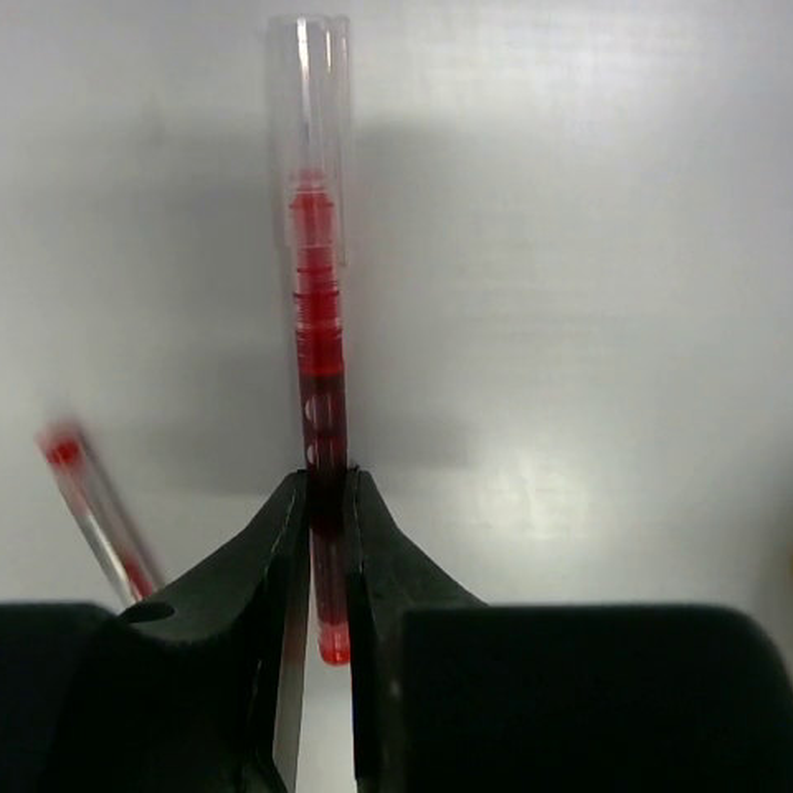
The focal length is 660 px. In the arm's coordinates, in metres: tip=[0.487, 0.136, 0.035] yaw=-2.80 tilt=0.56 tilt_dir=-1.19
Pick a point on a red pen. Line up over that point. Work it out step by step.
Red pen: pixel (308, 45)
Going straight down, the gripper lands at: (331, 478)
Offset right in the image ≈ -0.002 m
Offset up in the image ≈ 0.090 m
Image right, in the arm's axes = (cos(yaw), sin(yaw)) = (cos(-2.80), sin(-2.80)) = (-0.942, -0.335)
Image up, in the arm's axes = (-sin(yaw), cos(yaw)) = (0.335, -0.942)
Move = offset right * image right + offset up * image up = -0.002 * (-0.942, -0.335) + 0.090 * (0.335, -0.942) = (0.032, -0.084) m
Target = tip + move = (0.487, 0.136) + (0.032, -0.084) = (0.519, 0.052) m
Length of the move = sqrt(0.032^2 + (-0.084)^2) = 0.090 m
Lined up before the move (within 0.02 m)? 0.090 >= 0.02, so no
